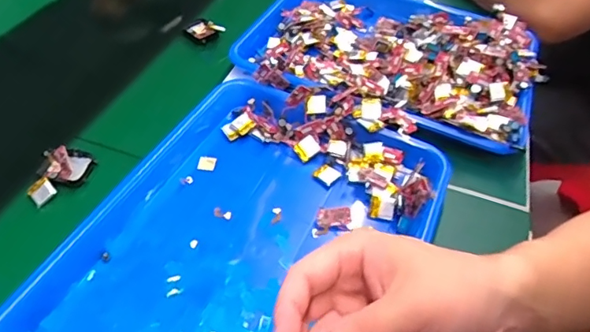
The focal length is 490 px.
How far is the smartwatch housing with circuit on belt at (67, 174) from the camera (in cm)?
45.7
